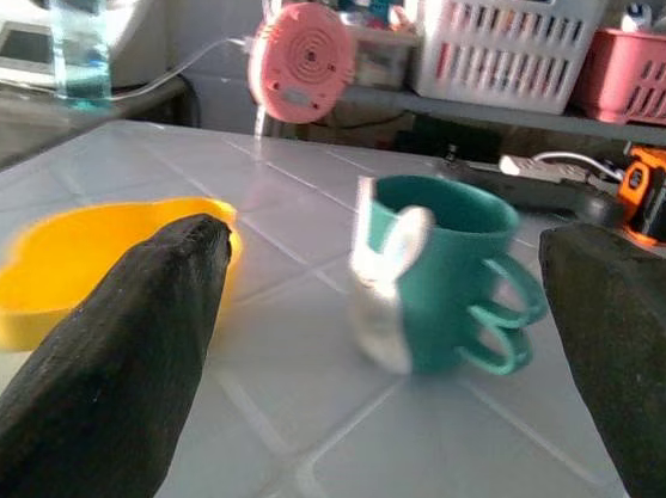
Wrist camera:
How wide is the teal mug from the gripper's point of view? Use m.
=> 0.091
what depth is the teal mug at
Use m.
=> 0.223
